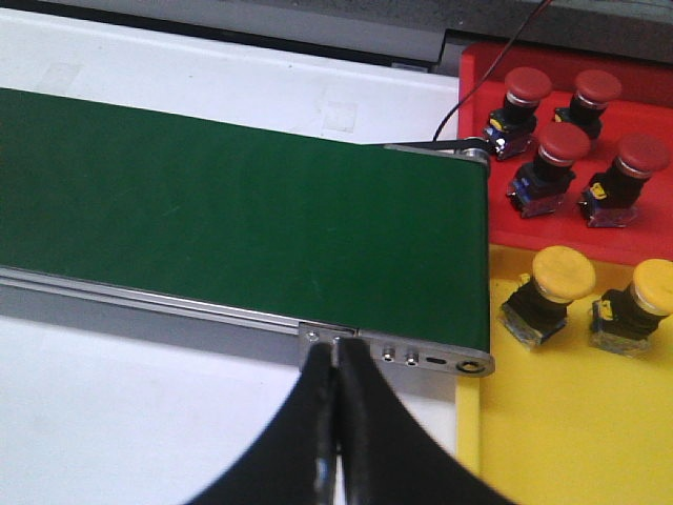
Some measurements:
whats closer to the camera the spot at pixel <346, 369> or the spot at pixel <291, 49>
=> the spot at pixel <346, 369>
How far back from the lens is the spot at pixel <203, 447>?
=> approximately 0.321 metres
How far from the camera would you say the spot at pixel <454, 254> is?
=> approximately 0.329 metres
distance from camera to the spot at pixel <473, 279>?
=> approximately 0.318 metres
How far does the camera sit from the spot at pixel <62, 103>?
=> approximately 0.390 metres
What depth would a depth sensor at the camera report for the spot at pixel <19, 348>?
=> approximately 0.351 metres
